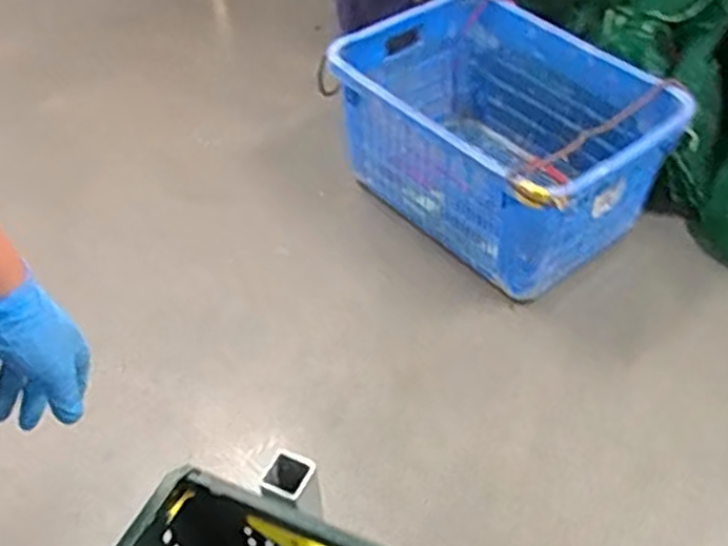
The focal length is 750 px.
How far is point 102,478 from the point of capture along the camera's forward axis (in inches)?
47.44

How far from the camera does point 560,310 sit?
1.416 metres

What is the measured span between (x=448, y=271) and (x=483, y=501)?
1.642 ft

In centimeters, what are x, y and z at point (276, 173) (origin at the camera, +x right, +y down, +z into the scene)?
(-19.8, -22.6, 177.9)

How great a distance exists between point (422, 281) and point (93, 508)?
0.712 m

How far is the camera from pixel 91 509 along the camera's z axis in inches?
45.70

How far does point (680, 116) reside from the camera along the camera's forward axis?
134.9 cm

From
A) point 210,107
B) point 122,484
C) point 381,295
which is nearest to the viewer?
point 122,484

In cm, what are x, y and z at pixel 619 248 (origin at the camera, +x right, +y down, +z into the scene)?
(52.2, -4.7, 150.4)

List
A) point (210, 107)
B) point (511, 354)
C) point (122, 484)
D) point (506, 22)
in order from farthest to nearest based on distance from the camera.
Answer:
point (210, 107), point (506, 22), point (511, 354), point (122, 484)

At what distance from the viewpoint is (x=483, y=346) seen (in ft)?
4.378

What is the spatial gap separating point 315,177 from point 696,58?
88.5 cm

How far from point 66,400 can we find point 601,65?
4.030ft

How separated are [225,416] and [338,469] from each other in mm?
219

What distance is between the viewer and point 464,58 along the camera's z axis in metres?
1.738

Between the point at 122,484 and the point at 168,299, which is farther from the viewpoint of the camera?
the point at 168,299

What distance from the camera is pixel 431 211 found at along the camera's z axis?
1.475 meters

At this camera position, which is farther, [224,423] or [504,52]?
[504,52]

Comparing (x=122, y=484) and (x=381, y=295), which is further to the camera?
(x=381, y=295)

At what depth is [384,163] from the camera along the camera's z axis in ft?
4.999

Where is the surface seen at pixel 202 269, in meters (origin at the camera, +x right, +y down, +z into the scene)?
(-0.317, -0.002, 1.523)

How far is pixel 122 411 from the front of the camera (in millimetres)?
1285

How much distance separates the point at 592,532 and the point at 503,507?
142mm
